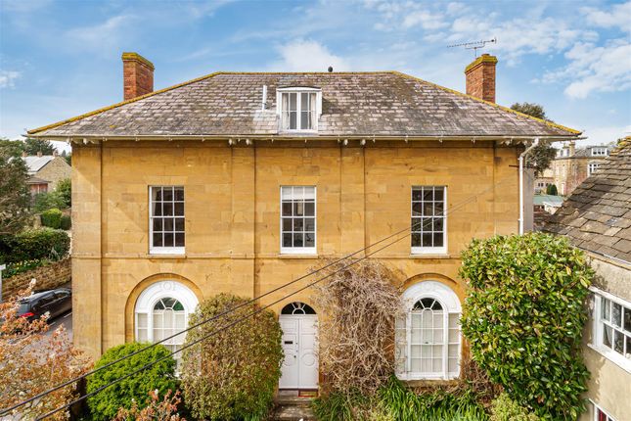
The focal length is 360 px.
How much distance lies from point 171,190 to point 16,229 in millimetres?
19169

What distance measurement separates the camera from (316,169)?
11859 millimetres

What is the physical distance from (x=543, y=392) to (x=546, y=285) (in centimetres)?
269

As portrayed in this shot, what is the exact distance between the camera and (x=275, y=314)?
11508mm

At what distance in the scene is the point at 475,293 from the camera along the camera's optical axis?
9766 millimetres

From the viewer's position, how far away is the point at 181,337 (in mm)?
12023

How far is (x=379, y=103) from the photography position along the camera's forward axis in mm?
12820

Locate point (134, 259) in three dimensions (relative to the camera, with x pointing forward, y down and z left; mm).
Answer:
(11812, 1627, 5959)

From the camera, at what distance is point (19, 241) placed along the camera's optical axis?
23.7 metres

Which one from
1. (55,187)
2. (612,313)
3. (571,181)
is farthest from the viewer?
(571,181)

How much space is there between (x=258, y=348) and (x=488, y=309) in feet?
20.7

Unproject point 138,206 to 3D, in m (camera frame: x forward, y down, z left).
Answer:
(11.85, -0.15, 5.85)

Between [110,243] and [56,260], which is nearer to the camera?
[110,243]

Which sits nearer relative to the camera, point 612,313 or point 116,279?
point 612,313

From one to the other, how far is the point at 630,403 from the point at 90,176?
15607 mm

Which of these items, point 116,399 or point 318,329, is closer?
point 116,399

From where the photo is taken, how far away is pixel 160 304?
12.1m

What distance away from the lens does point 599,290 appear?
8.67m

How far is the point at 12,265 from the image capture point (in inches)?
863

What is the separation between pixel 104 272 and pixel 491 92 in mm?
15373

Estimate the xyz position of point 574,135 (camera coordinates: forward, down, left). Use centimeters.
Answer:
(1109, -231, -802)

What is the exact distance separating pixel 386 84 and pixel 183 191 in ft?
28.2

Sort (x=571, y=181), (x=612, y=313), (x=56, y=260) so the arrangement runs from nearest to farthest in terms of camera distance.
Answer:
(x=612, y=313)
(x=56, y=260)
(x=571, y=181)
